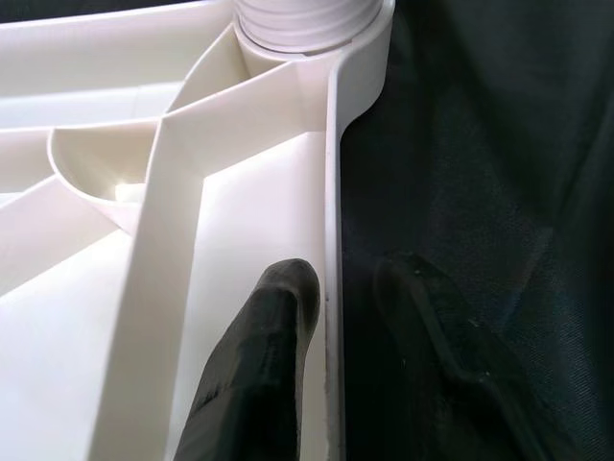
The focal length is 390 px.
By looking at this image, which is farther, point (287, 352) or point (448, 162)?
point (448, 162)

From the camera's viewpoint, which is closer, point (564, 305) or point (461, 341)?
point (461, 341)

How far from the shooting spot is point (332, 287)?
7.6 cm

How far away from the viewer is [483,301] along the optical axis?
0.090m

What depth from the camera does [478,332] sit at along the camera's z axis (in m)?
0.061

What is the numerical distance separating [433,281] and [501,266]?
30 mm

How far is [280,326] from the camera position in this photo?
64mm

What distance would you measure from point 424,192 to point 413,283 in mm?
43

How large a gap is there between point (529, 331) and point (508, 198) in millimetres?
40

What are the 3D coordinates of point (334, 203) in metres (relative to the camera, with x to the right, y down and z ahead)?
(0.006, -0.007, 0.102)

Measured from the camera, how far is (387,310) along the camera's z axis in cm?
9.2

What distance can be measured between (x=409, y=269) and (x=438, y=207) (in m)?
0.030

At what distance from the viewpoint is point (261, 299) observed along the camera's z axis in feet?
0.250

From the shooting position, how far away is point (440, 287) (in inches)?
2.98

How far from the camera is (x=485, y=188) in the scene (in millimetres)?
113

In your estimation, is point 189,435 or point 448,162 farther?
point 448,162

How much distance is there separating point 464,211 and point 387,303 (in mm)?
37

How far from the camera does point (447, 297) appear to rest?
0.234ft

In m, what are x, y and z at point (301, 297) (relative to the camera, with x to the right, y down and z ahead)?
(-0.002, 0.014, 0.081)

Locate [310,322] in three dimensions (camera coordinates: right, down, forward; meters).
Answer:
(0.000, 0.020, 0.086)
